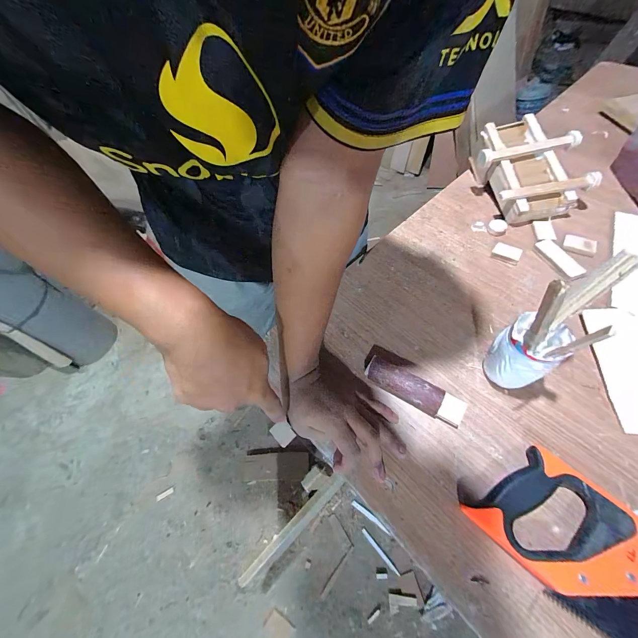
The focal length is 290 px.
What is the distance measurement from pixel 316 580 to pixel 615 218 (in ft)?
3.776

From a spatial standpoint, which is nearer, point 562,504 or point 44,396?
point 562,504

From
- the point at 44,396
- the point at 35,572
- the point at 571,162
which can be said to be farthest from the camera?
the point at 44,396

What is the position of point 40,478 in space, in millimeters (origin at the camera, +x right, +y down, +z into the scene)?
(-1035, 592, 1084)

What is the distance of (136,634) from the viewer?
33.13 inches

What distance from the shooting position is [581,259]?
460 mm

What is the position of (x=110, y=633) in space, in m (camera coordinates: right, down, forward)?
(-0.605, 0.912, 0.847)

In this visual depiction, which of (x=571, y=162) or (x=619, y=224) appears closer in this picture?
(x=619, y=224)

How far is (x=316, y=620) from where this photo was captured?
82.3cm

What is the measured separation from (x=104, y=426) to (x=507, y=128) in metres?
1.573

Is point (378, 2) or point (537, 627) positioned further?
point (537, 627)

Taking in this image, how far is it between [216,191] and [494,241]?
453 millimetres

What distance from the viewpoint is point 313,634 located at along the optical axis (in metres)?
0.805

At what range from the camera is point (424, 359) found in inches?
16.36

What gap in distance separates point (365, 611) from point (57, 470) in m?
1.177

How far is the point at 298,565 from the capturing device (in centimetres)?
90.3

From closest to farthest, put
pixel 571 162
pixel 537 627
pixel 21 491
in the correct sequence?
1. pixel 537 627
2. pixel 571 162
3. pixel 21 491

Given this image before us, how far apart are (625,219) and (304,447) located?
3.330ft

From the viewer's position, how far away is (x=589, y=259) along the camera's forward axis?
463 mm

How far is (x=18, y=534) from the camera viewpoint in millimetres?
985

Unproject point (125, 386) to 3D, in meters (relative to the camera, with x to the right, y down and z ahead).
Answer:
(-0.814, 0.284, 1.225)

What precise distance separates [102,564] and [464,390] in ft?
4.092

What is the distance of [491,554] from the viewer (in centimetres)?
30.6
